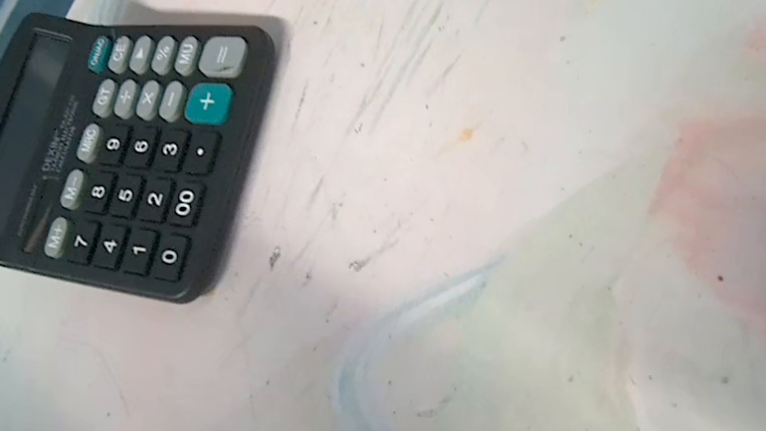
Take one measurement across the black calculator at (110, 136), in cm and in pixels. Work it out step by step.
Actual span ≈ 11.8 cm
Edge pixels: (75, 281), (138, 26)
Span in the image = √((138 − 75)² + (281 − 26)²) = 263 px
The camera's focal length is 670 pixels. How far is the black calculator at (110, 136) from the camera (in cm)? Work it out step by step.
Depth = focal length × actual span / span in the image = 670 × 11.8 / 263 = 30.1 cm
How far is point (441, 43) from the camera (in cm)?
26.6
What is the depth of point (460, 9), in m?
0.27
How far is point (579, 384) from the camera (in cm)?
20.2
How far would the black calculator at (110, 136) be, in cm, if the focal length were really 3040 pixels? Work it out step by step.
Depth = focal length × actual span / span in the image = 3040 × 11.8 / 263 = 136.4 cm
